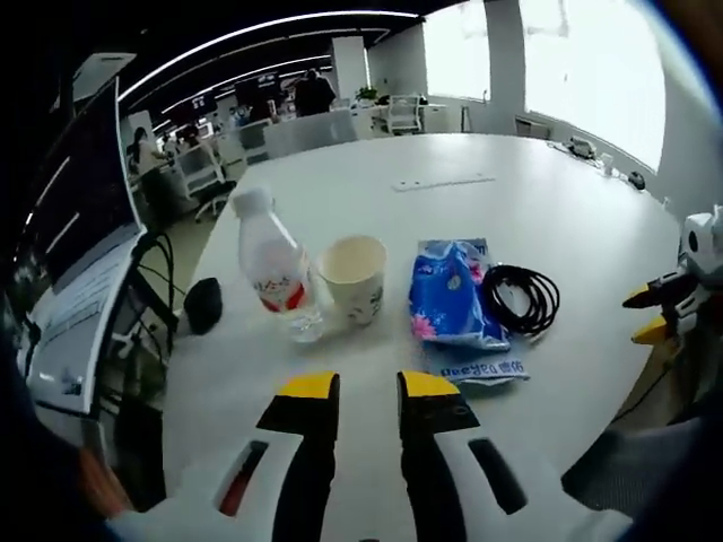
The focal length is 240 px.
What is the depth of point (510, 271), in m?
0.276
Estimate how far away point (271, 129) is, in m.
0.912
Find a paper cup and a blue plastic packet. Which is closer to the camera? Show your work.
Paper cup: at (353, 264), depth: about 24.0 cm
Blue plastic packet: at (450, 268), depth: about 27.0 cm
Depths: 24.0 < 27.0
Answer: paper cup
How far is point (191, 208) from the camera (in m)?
2.561
